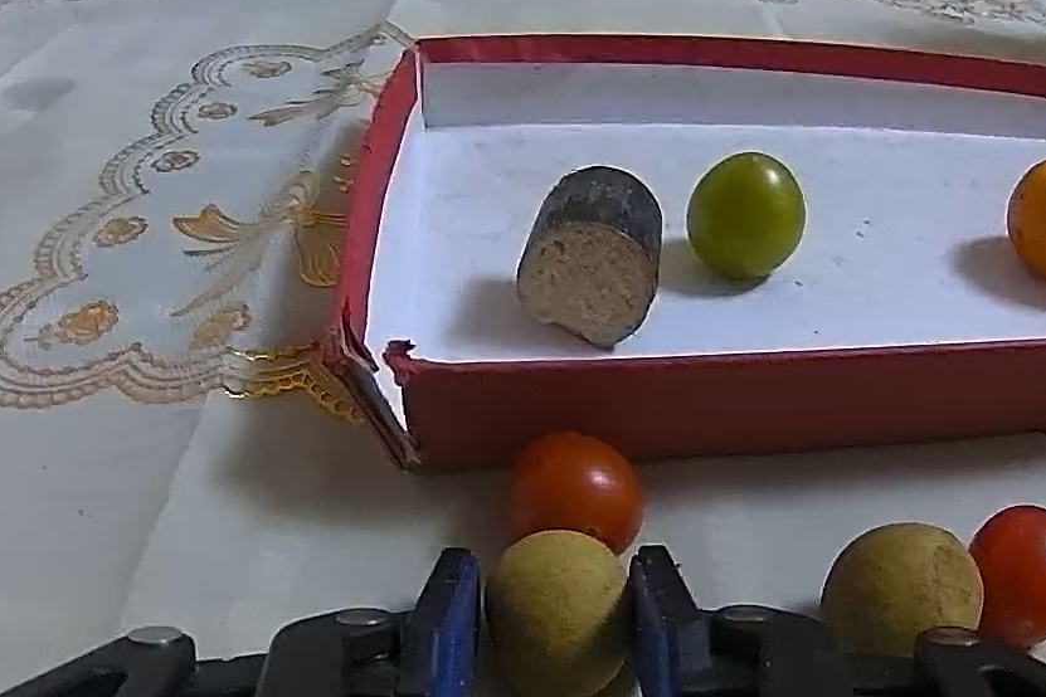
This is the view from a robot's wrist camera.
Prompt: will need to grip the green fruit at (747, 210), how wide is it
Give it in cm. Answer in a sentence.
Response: To fit around the green fruit at (747, 210), the fingers should spread 3.5 centimetres.

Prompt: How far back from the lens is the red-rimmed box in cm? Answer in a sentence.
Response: From the look of it, the red-rimmed box is 33.0 centimetres from the camera.

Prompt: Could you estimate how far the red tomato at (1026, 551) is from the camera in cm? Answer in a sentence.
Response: Along the camera's viewing axis, the red tomato at (1026, 551) is 15.7 centimetres out.

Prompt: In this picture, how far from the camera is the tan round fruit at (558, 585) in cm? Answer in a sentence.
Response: The tan round fruit at (558, 585) has a depth from the camera of 13.8 centimetres.

